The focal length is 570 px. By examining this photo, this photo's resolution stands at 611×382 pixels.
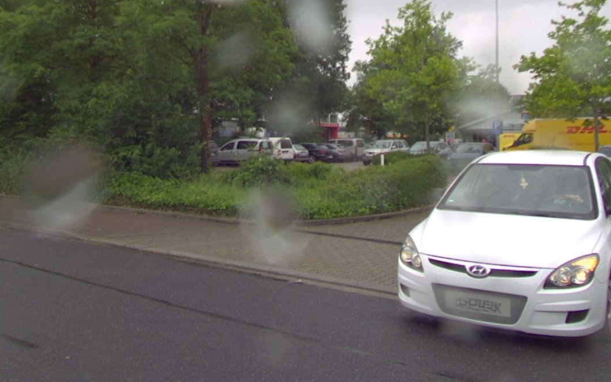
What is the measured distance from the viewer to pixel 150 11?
12.4 meters

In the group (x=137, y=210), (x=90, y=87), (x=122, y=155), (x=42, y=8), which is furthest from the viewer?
(x=42, y=8)

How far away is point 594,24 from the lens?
25.2 m

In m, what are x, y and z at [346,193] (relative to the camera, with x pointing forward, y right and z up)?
(11.02, 0.77, -0.04)

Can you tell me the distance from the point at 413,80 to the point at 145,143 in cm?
1632

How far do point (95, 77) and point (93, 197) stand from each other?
15.1 feet

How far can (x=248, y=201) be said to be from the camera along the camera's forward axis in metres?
11.3

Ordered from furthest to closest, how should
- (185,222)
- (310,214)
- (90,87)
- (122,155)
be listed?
1. (90,87)
2. (122,155)
3. (185,222)
4. (310,214)

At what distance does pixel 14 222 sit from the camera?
11.9m

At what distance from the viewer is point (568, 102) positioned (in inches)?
909

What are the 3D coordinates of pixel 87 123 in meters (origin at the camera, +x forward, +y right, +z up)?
(15.64, -6.12, 1.81)

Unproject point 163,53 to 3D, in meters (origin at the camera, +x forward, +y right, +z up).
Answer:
(14.76, -3.77, 3.55)

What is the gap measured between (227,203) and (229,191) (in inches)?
48.0

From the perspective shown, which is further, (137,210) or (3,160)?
(3,160)

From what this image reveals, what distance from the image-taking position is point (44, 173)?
14864 millimetres

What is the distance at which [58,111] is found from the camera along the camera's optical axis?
17080 mm

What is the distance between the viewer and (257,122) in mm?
42398

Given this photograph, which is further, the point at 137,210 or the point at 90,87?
the point at 90,87

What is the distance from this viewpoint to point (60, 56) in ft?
50.9

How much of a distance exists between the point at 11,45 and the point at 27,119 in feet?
7.35

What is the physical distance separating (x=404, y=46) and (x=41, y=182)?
20970 millimetres

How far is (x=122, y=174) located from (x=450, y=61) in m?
18.7

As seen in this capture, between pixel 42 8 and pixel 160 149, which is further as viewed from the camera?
pixel 42 8
